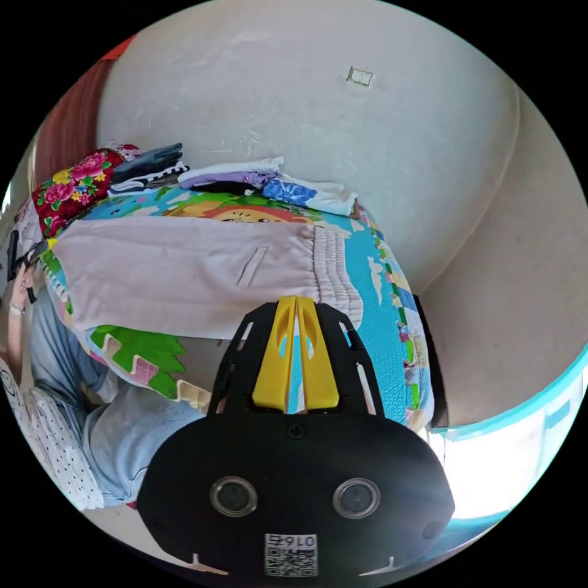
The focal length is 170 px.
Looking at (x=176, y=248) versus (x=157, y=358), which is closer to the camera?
(x=157, y=358)

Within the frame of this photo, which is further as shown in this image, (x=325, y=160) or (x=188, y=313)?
(x=325, y=160)

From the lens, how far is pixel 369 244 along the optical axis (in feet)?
1.722

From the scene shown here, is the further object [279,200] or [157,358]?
[279,200]

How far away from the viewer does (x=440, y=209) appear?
2.614ft

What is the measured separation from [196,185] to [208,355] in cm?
75.6

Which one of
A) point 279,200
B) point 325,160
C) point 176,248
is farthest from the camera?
point 325,160

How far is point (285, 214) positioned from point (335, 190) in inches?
15.45

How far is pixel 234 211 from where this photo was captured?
50.9cm

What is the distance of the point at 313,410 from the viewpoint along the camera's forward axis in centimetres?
5.8

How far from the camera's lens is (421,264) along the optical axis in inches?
44.72

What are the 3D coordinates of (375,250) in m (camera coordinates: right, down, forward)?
(0.254, -0.158, 0.508)

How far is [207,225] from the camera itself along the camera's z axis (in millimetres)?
375

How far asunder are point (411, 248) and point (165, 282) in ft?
4.505

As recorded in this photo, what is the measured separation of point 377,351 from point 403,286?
0.835ft

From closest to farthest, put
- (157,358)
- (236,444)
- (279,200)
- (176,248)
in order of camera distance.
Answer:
(236,444), (157,358), (176,248), (279,200)

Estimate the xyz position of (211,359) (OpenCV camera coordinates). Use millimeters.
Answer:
(-115, 80, 209)

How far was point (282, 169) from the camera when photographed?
78.1 centimetres

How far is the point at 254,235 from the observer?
36.5 cm

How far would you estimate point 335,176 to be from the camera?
78.6cm

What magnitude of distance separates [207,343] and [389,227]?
45.98 inches

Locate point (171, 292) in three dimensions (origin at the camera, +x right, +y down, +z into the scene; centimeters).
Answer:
(-20.6, -1.1, 24.1)

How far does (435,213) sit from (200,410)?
55.29 inches
